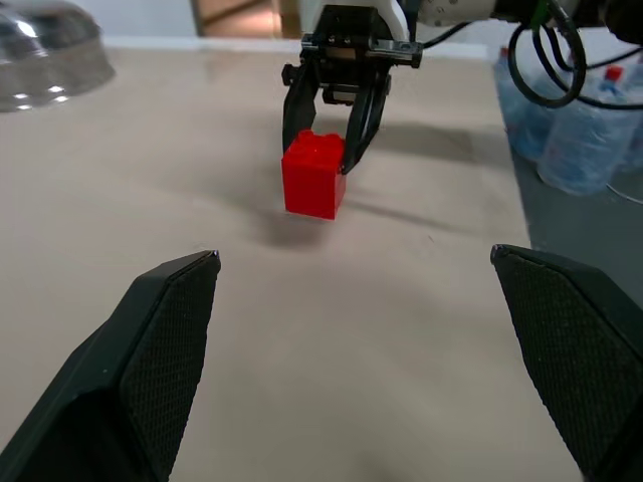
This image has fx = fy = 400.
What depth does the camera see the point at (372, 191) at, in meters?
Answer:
About 0.291 m
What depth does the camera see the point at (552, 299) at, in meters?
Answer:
About 0.077 m
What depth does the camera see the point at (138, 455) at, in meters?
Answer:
About 0.061 m
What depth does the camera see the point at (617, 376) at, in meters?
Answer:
About 0.060 m
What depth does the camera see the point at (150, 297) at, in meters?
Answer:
About 0.071 m
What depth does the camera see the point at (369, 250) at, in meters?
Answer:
About 0.241 m
